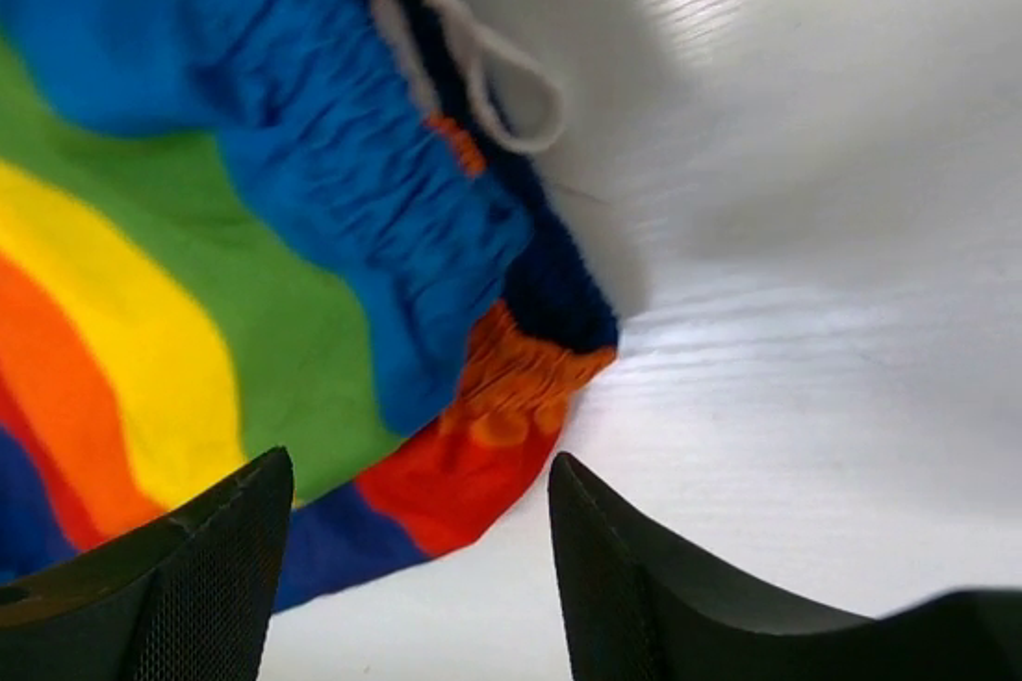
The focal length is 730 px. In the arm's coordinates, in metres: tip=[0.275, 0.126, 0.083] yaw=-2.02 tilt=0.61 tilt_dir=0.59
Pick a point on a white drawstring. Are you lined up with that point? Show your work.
White drawstring: pixel (473, 43)
Spot straight below the gripper: (501, 382)
Error right in the picture ≈ -0.023 m
Error up in the picture ≈ 0.070 m
Picture right, in the arm's axes = (cos(yaw), sin(yaw)) = (cos(-2.02), sin(-2.02)) = (-0.434, -0.901)
Picture up, in the arm's axes = (-sin(yaw), cos(yaw)) = (0.901, -0.434)
Move = error right · picture right + error up · picture up = -0.023 · (-0.434, -0.901) + 0.070 · (0.901, -0.434) = (0.073, -0.010) m
New position = tip + move = (0.275, 0.126) + (0.073, -0.010) = (0.348, 0.116) m
Length of the move = √(0.073² + (-0.010)²) = 0.074 m
Lined up (within 0.02 m)? 0.074 ≥ 0.02, so no
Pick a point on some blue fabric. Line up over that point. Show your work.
Blue fabric: pixel (238, 36)
Spot straight below the gripper: (501, 382)
Error right in the picture ≈ -0.032 m
Error up in the picture ≈ 0.079 m
Picture right, in the arm's axes = (cos(yaw), sin(yaw)) = (cos(-2.02), sin(-2.02)) = (-0.434, -0.901)
Picture up, in the arm's axes = (-sin(yaw), cos(yaw)) = (0.901, -0.434)
Move = error right · picture right + error up · picture up = -0.032 · (-0.434, -0.901) + 0.079 · (0.901, -0.434) = (0.085, -0.005) m
New position = tip + move = (0.275, 0.126) + (0.085, -0.005) = (0.360, 0.121) m
Length of the move = √(0.085² + (-0.005)²) = 0.085 m
Lined up before moving (within 0.02 m)? 0.085 ≥ 0.02, so no
